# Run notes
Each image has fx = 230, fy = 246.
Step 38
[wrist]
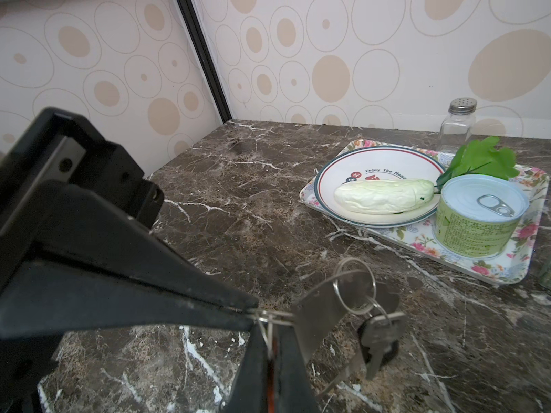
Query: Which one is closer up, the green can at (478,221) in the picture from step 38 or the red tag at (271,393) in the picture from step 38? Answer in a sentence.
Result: Looking at the green can at (478,221) in the picture from step 38 and the red tag at (271,393) in the picture from step 38, the camera sits closer to the red tag.
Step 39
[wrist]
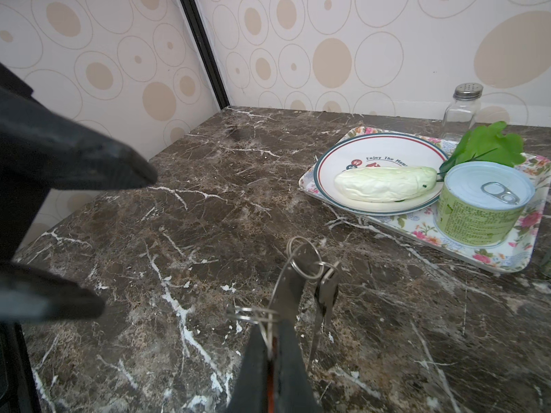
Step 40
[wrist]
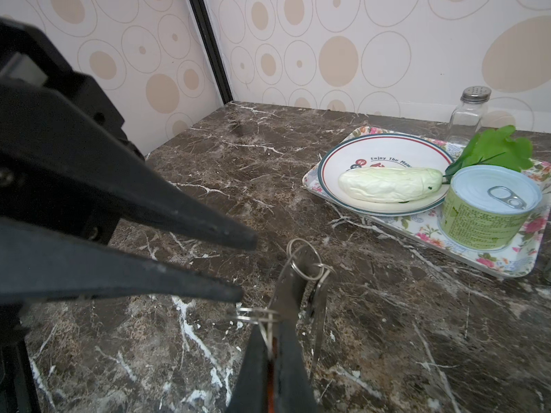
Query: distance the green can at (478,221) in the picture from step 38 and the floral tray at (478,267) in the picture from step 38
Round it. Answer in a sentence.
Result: In the real scene, the green can at (478,221) in the picture from step 38 and the floral tray at (478,267) in the picture from step 38 are separated by 0.06 m, point to point.
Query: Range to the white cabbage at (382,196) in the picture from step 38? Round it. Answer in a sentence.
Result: The photo places the white cabbage at (382,196) in the picture from step 38 at a depth of 0.32 m.
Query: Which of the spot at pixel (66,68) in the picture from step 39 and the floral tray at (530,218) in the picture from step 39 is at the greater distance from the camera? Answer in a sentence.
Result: Of the spot at pixel (66,68) in the picture from step 39 and the floral tray at (530,218) in the picture from step 39, the camera is farther from the spot at pixel (66,68) in the picture from step 39.
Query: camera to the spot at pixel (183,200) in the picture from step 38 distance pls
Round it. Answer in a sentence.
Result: The estimated depth of the spot at pixel (183,200) in the picture from step 38 from the camera is 0.53 m.
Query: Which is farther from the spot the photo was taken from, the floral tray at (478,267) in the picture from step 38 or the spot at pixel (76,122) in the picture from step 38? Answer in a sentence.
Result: Comparing the floral tray at (478,267) in the picture from step 38 with the spot at pixel (76,122) in the picture from step 38, the object at greater depth is the floral tray at (478,267) in the picture from step 38.
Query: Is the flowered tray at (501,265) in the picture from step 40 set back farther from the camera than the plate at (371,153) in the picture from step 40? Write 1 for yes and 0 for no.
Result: 0
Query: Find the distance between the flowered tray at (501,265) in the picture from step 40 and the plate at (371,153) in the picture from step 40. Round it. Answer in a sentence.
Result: From the flowered tray at (501,265) in the picture from step 40 to the plate at (371,153) in the picture from step 40 it is 0.24 m.
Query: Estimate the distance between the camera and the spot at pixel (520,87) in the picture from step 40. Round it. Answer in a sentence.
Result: Along the camera's viewing axis, the spot at pixel (520,87) in the picture from step 40 is 0.41 m out.
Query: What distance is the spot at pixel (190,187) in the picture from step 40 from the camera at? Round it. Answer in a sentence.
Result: Relative to the camera, the spot at pixel (190,187) in the picture from step 40 sits at a depth of 0.49 m.
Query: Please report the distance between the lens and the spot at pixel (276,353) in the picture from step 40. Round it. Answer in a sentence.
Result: Seen from the camera, the spot at pixel (276,353) in the picture from step 40 lies at a depth of 0.08 m.
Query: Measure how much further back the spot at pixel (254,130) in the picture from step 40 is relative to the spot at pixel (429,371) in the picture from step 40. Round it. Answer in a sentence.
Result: Taking the spot at pixel (429,371) in the picture from step 40 as the reference, the spot at pixel (254,130) in the picture from step 40 is farther away by 0.41 m.
